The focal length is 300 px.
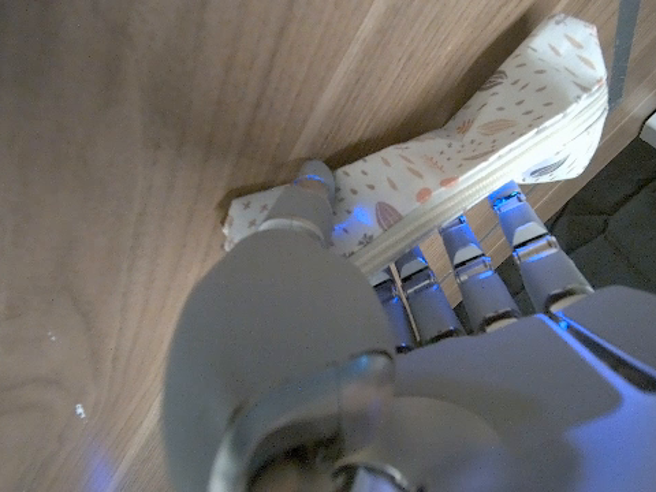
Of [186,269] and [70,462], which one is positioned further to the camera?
[70,462]

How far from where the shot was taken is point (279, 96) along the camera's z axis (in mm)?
113

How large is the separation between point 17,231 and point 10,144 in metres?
0.028

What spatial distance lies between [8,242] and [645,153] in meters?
0.784

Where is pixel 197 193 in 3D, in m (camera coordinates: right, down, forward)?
(-0.049, -0.018, 0.125)

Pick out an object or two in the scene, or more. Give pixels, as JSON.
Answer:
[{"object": "pen bag", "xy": [491, 123]}]

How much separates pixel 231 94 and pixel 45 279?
8.9 centimetres

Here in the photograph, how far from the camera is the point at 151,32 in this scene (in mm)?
86

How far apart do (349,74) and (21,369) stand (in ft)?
0.580

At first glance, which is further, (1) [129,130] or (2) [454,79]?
(2) [454,79]

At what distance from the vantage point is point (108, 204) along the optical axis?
0.368ft

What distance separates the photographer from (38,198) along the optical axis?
0.101 m

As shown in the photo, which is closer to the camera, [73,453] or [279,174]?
[279,174]

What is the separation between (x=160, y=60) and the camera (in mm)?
91

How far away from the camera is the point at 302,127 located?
0.127m

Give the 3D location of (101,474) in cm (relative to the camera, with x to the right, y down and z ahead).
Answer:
(-18.3, 17.4, 27.0)

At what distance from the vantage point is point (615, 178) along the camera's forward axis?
1.687 feet

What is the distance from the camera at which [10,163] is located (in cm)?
9.2
